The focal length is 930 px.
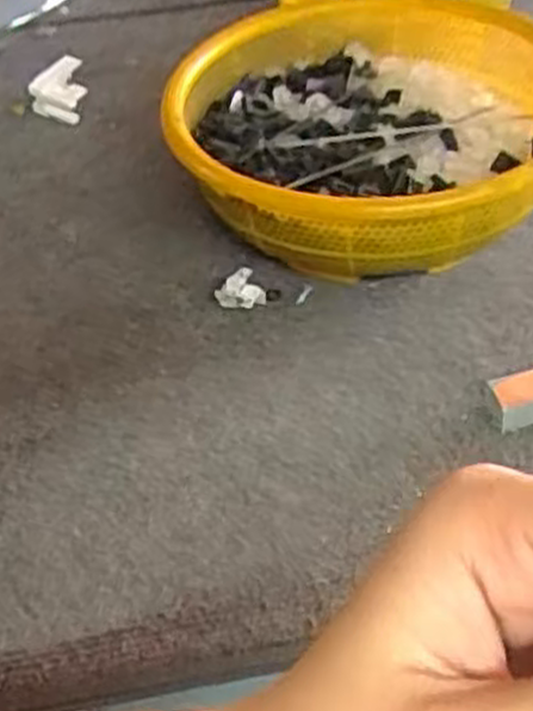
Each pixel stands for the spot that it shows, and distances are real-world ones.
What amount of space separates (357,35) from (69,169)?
21.6 centimetres

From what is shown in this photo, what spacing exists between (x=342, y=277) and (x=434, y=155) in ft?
0.299

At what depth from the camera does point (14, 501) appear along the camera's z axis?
430 mm

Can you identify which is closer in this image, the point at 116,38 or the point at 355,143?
the point at 355,143

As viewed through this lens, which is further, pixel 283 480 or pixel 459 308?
pixel 459 308

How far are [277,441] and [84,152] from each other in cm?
32.1

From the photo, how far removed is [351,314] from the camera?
513mm

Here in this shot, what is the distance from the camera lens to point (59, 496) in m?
0.429

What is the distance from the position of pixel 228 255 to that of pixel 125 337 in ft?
0.284

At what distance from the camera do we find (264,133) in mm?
556

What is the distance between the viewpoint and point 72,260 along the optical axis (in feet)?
1.890

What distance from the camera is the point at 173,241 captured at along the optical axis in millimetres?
579

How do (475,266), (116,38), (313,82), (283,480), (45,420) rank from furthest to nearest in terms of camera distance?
(116,38) > (313,82) > (475,266) > (45,420) > (283,480)

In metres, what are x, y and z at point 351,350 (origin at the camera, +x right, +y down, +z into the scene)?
(0.044, -0.003, 0.487)

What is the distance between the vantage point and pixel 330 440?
443 mm

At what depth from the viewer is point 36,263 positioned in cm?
57.7

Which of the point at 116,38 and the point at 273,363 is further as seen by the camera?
the point at 116,38

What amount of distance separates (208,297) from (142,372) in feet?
0.212

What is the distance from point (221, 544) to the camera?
40.1 cm

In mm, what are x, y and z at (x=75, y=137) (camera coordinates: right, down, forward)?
(-138, -157, 687)

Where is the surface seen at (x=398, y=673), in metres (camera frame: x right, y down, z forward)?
(0.021, 0.051, 0.148)

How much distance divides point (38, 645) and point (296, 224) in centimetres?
23.7

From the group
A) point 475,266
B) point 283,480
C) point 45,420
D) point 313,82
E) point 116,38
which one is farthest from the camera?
point 116,38
